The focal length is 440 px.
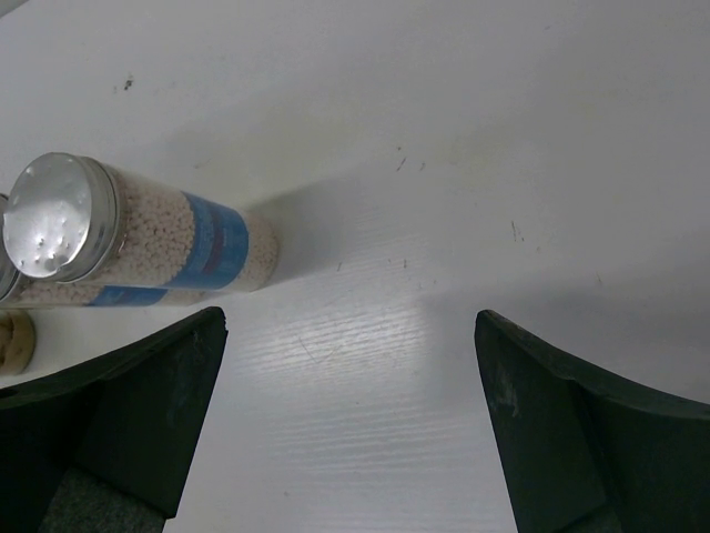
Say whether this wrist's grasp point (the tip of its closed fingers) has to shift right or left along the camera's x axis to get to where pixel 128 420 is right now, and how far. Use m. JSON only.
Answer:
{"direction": "left", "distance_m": 0.045}

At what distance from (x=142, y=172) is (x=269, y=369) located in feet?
0.676

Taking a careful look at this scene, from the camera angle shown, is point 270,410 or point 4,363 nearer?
point 270,410

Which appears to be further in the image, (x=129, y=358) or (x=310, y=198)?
(x=310, y=198)

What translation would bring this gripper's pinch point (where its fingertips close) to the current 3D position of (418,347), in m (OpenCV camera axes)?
(0.040, 0.034, 0.127)

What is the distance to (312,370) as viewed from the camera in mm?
299

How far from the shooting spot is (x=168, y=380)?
0.110m

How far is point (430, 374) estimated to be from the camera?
27.1 cm

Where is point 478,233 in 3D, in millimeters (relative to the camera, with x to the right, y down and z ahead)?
(70, -18, 269)

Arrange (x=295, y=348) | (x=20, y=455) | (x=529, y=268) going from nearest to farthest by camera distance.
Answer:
(x=20, y=455) < (x=529, y=268) < (x=295, y=348)

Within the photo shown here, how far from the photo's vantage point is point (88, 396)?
0.080 m

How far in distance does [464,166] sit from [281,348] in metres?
0.176

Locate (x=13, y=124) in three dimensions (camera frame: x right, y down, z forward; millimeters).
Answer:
(-360, -142, 441)

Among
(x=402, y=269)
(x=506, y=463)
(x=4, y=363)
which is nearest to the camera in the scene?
(x=506, y=463)

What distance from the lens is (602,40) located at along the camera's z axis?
256mm

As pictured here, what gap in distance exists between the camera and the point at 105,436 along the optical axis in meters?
0.085

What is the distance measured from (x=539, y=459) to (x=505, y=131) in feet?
0.729

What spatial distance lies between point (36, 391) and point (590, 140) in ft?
0.906

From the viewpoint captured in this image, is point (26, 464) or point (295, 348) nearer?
point (26, 464)

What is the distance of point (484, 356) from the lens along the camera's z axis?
5.45 inches

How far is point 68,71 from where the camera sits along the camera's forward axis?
0.420 m

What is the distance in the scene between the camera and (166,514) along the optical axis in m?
0.110

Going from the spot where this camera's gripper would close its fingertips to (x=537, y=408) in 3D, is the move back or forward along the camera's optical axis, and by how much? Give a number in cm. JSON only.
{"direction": "back", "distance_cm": 5.6}

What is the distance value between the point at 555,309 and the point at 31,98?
20.53 inches

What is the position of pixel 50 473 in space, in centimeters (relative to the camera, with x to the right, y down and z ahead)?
(-5.2, 3.5, 7.1)

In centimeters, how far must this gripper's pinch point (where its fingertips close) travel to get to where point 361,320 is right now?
14.3

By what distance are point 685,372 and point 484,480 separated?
124mm
